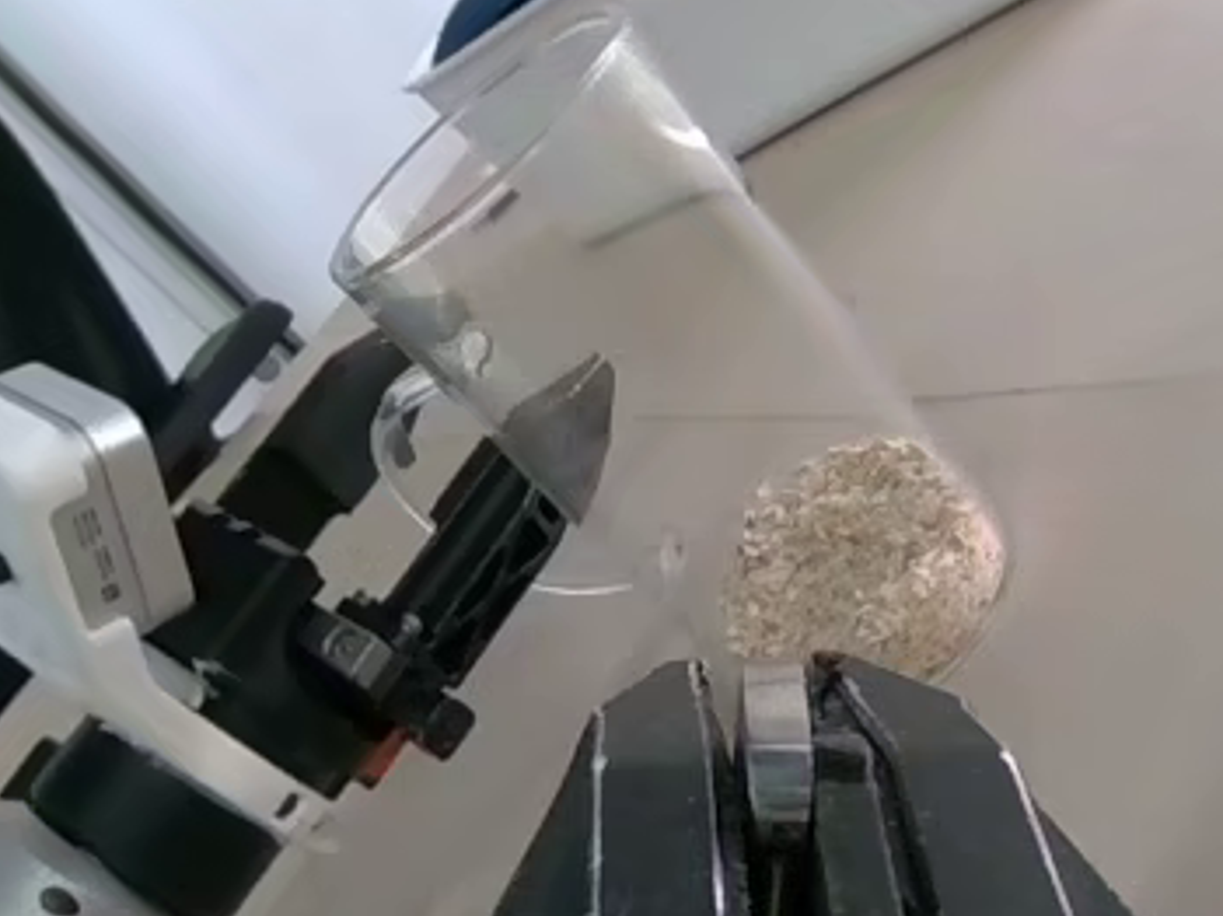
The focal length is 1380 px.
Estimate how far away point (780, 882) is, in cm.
7.7
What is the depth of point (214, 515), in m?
0.254
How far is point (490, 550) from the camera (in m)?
0.262
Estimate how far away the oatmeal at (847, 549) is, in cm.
24.6
